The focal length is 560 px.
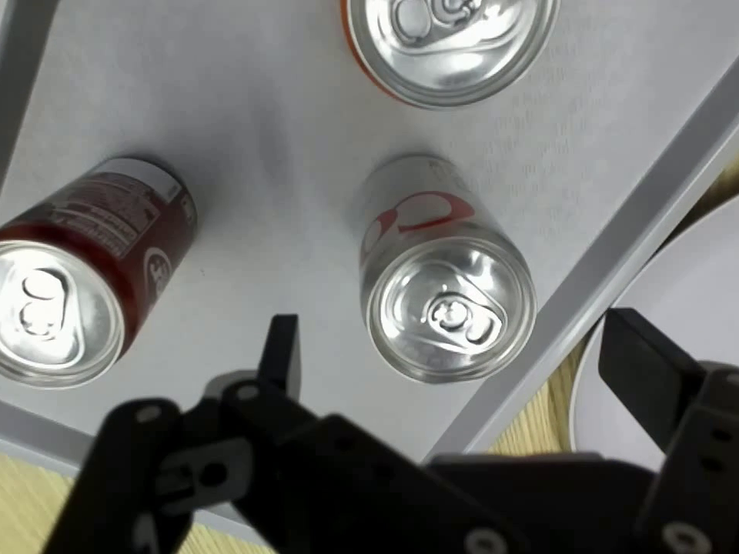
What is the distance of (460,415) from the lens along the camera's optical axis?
0.328 m

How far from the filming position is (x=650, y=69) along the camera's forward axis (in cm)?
25.2

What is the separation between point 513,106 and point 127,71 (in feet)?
0.564

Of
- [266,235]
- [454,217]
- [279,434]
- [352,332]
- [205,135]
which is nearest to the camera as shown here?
[279,434]

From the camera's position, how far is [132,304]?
18.1 centimetres

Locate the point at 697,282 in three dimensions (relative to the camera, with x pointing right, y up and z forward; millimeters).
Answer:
(169, -3, 298)

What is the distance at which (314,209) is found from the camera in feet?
0.891

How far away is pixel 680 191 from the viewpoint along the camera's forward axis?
0.262 m

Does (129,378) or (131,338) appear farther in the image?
(129,378)

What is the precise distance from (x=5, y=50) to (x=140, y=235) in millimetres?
104

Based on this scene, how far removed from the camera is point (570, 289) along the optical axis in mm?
291

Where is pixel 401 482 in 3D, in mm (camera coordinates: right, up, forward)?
(5, -30, 81)

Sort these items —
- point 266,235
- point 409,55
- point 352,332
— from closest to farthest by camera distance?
point 409,55
point 266,235
point 352,332

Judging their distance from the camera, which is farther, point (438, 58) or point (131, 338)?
point (131, 338)

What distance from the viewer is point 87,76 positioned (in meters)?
0.240

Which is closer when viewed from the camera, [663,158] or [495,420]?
[663,158]

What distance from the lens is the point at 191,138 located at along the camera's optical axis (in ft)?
0.833

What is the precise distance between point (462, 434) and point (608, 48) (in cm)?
21.1

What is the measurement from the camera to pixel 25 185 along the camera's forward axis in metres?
0.259

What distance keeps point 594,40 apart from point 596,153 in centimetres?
5.0

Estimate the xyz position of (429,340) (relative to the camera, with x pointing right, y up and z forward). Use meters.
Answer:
(0.019, -0.021, 0.183)

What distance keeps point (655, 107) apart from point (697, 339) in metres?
0.133

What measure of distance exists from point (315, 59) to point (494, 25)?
0.379ft
